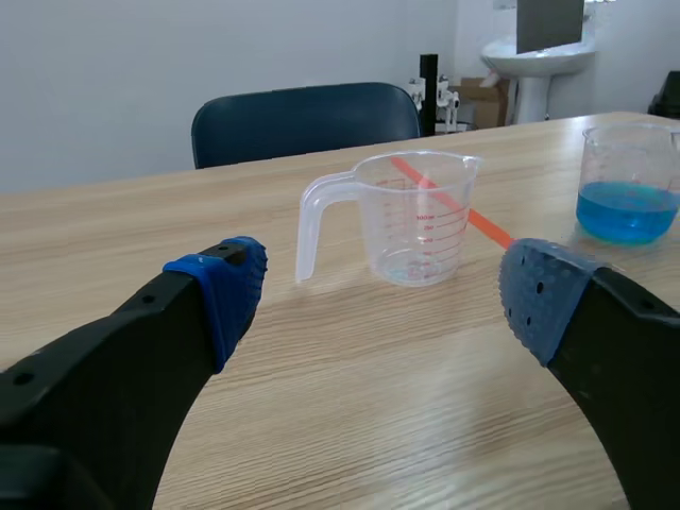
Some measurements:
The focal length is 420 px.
- What's farther from the viewpoint: pixel <660, 52> or pixel <118, 359>? Return JSON.
- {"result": "pixel <660, 52>"}
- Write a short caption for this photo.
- Gripper facing measuring cups on a table
- How far into the scene is the blue cup seen at <629, 183>, counting from the camera, in inches? Return JSON.
- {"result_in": 13.8}
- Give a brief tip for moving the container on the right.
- Keep it upright to avoid spilling
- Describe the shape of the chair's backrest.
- It is a wide rectangle with rounded corners.
- What's nearer the camera in this picture, pixel <293, 190> or pixel <385, 329>? Return JSON.
- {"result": "pixel <385, 329>"}
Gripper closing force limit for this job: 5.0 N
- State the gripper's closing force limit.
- 5.0 N
